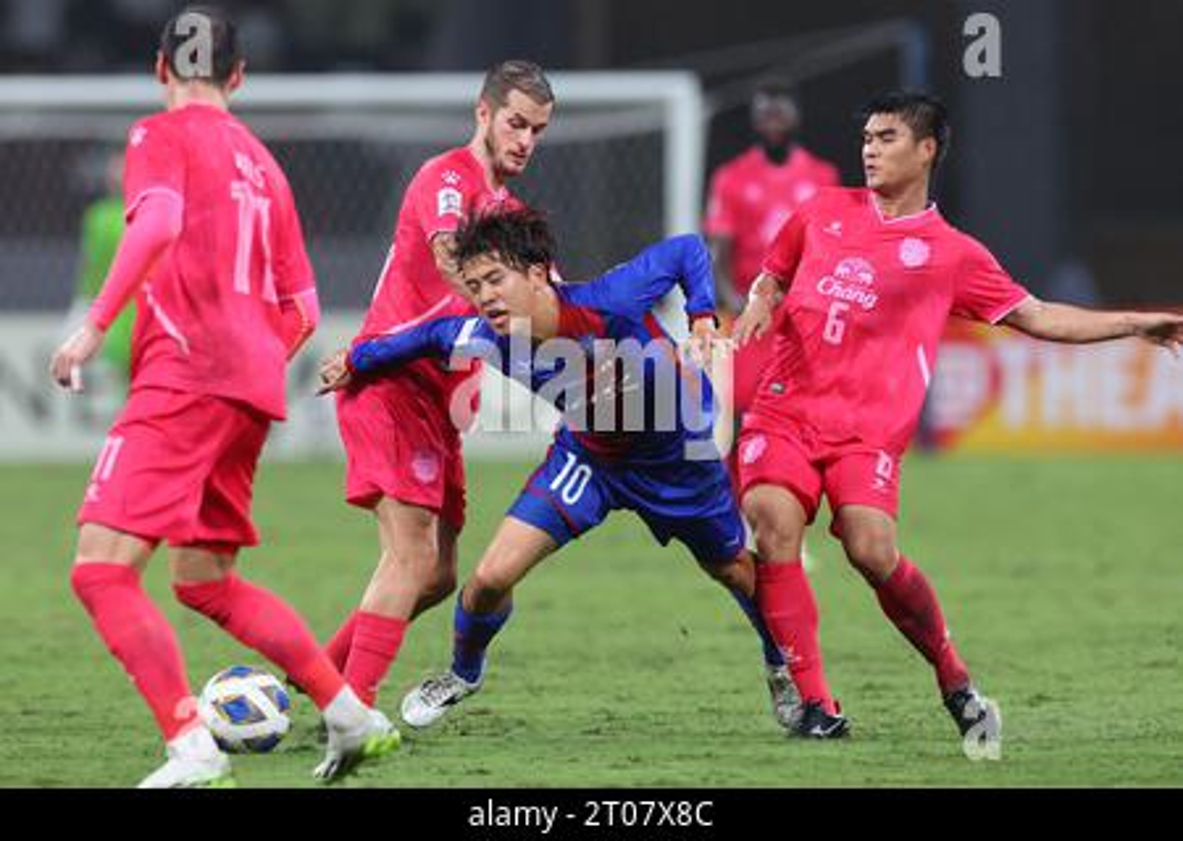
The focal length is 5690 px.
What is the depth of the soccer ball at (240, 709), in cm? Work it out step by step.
Edge pixels: (198, 703), (291, 703)
Real size ≈ 25.4 cm
Size in pixels = 291 - 198 = 93 px
Distance = focal length · real size / size in pixels = 5690 · 25.4 / 93 = 1554.0 cm
